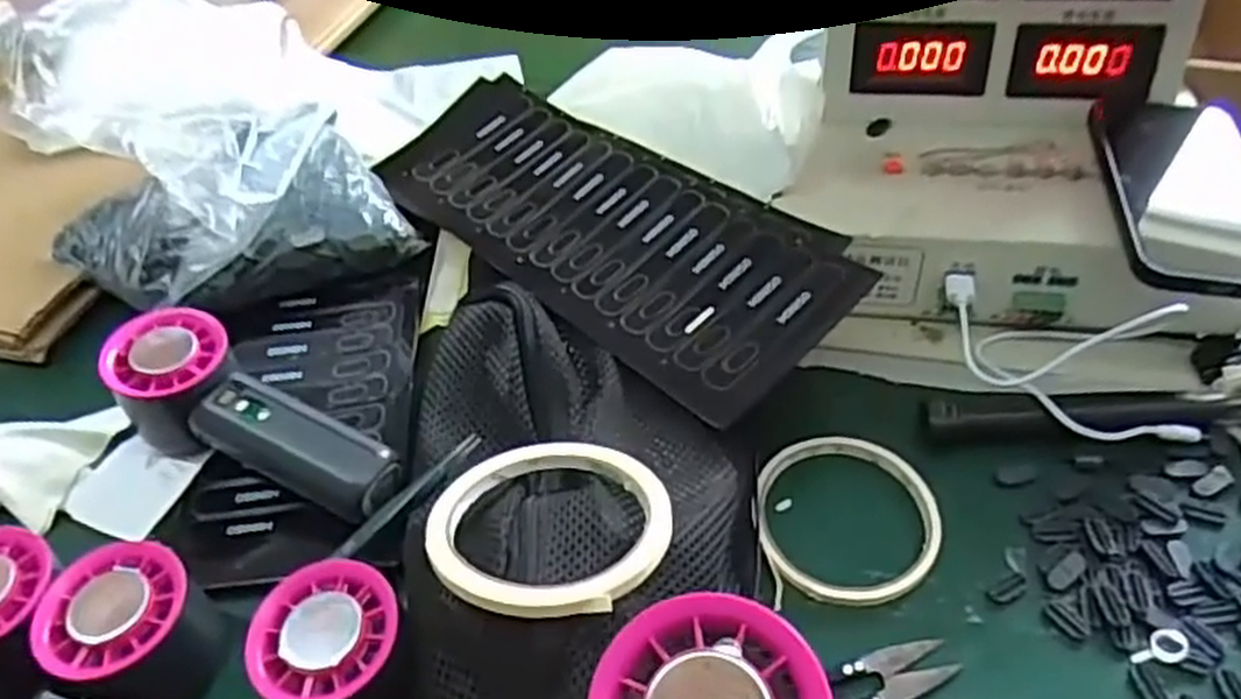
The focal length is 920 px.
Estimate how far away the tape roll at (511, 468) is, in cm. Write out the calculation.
Edge pixels: (424, 530), (673, 530)
Actual size: about 9.9 cm
Apparent size = 673 - 424 = 249 px
Distance = focal length * actual size / apparent size = 920 * 9.9 / 249 = 36.6 cm
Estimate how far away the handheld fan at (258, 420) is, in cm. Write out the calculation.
Edge pixels: (115, 330), (364, 518)
Actual size: about 15.1 cm
Apparent size = sqrt((364 - 115)^2 + (518 - 330)^2) = 312 px
Distance = focal length * actual size / apparent size = 920 * 15.1 / 312 = 44.5 cm
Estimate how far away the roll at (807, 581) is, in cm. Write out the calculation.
Edge pixels: (753, 522), (943, 522)
Actual size: about 8.8 cm
Apparent size = 943 - 753 = 190 px
Distance = focal length * actual size / apparent size = 920 * 8.8 / 190 = 42.6 cm
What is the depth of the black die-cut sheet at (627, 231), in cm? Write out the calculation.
Edge pixels: (451, 104), (805, 355)
Actual size: about 24.7 cm
Apparent size = sqrt((805 - 451)^2 + (355 - 104)^2) = 434 px
Distance = focal length * actual size / apparent size = 920 * 24.7 / 434 = 52.4 cm
